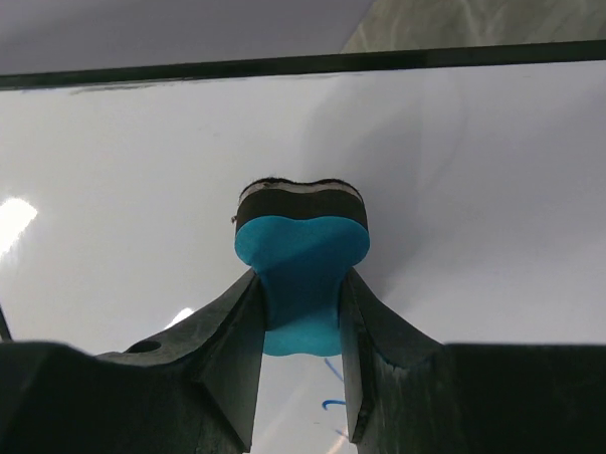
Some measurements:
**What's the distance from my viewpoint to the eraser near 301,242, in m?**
0.111

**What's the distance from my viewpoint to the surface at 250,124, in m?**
0.136

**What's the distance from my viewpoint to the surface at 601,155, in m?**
0.118

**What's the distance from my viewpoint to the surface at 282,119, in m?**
0.134

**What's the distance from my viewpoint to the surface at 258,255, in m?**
0.114

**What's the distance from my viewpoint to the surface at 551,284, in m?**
0.137

